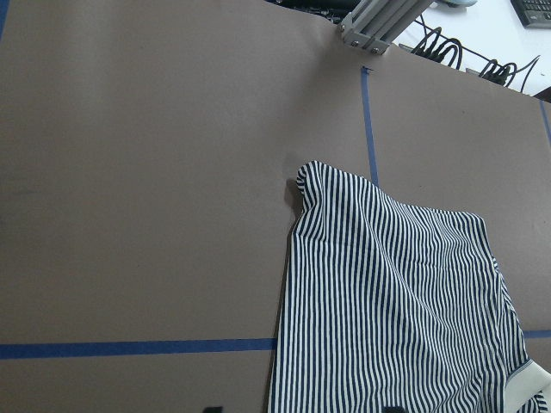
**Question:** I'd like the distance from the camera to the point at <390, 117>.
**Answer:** In this image, the depth of the point at <390, 117> is roughly 529 millimetres.

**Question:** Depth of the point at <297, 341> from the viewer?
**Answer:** The scene depth at the point at <297, 341> is 376 millimetres.

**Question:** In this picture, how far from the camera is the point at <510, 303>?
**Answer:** The distance from the camera to the point at <510, 303> is 517 millimetres.

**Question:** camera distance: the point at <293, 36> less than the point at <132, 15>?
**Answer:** No.

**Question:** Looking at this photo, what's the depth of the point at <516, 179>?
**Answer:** The estimated depth of the point at <516, 179> from the camera is 608 millimetres.

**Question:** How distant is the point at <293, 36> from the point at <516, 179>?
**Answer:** The distance from the point at <516, 179> to the point at <293, 36> is 400 millimetres.

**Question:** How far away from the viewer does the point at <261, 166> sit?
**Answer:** In this image, the depth of the point at <261, 166> is roughly 420 millimetres.

